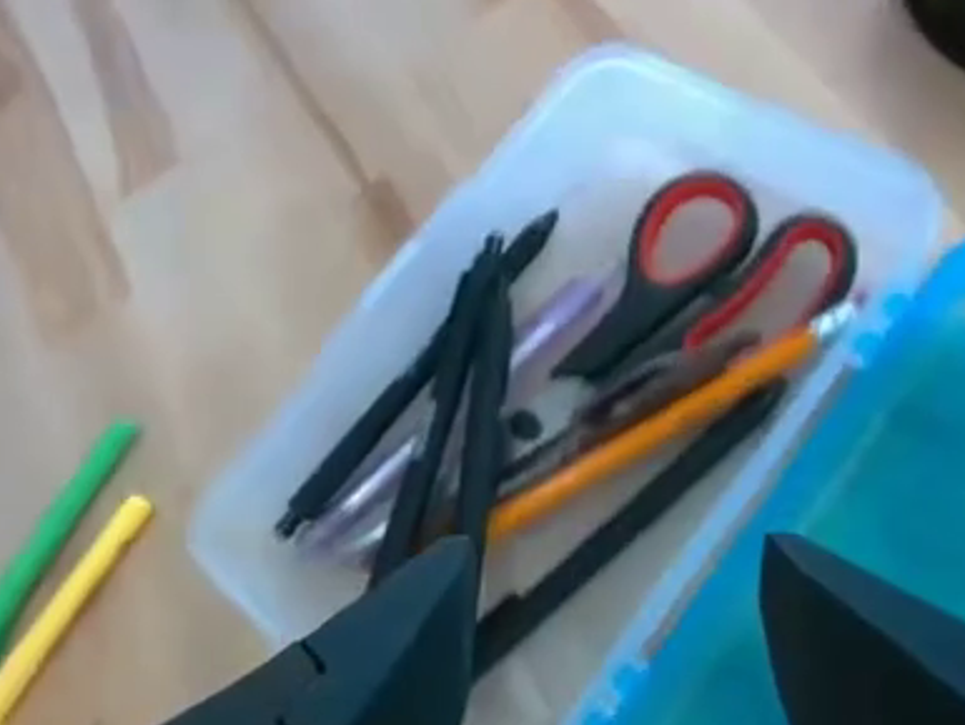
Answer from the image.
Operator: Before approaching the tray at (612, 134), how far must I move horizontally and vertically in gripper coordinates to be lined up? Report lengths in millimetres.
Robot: 8 millimetres to the right and 56 millimetres up
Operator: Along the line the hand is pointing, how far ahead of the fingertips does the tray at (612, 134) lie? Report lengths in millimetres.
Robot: 210 millimetres
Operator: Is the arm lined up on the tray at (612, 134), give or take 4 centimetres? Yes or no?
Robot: No
